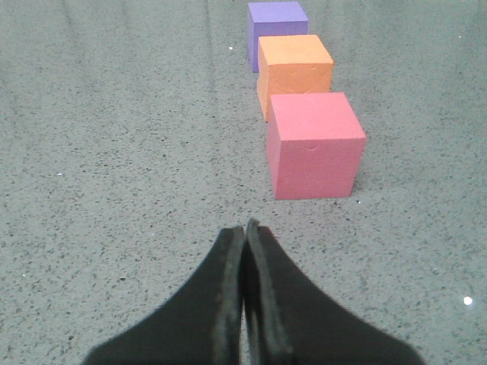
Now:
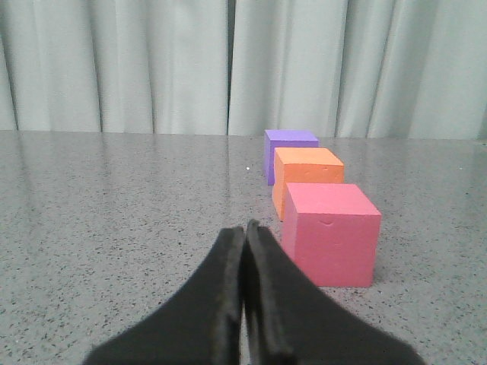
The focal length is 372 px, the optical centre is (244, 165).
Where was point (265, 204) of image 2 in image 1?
[249, 99]
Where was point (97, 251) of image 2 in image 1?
[82, 169]
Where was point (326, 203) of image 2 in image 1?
[311, 124]
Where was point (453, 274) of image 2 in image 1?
[430, 178]
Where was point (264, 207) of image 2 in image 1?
[248, 104]
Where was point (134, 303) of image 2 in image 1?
[127, 228]
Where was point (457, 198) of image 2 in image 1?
[449, 80]
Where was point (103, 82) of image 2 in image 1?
out of view
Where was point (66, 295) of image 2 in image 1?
[60, 223]
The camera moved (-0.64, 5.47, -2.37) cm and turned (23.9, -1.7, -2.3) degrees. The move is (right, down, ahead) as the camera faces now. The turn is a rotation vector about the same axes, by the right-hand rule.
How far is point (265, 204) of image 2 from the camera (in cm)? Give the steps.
Match in image 1: (249, 99)
Lens distortion: small
With the camera's turn undone = (249, 99) rotated by (-23.9, 1.7, 2.3) degrees = (260, 257)
Disparity in y = 257 − 204 = 53 px
Pixels from centre = 257 − 165 = 92 px
Depth = (focal length × move down − pixels from centre × move ahead) / disparity = (372 × 5.47 − 92 × (-2.37)) / 53 = (2034.84 − (-218.04)) / 53 = 2252.88 / 53 = 42.5 cm
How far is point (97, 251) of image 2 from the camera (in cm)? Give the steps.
Match in image 1: (82, 169)
Lens distortion: small
With the camera's turn undone = (82, 169) rotated by (-23.9, 1.7, 2.3) degrees = (77, 326)
Disparity in y = 326 − 251 = 75 px
Pixels from centre = 326 − 165 = 161 px
Depth = (focal length × move down − pixels from centre × move ahead) / disparity = (372 × 5.47 − 161 × (-2.37)) / 75 = (2034.84 − (-381.57)) / 75 = 2416.41 / 75 = 32.2 cm
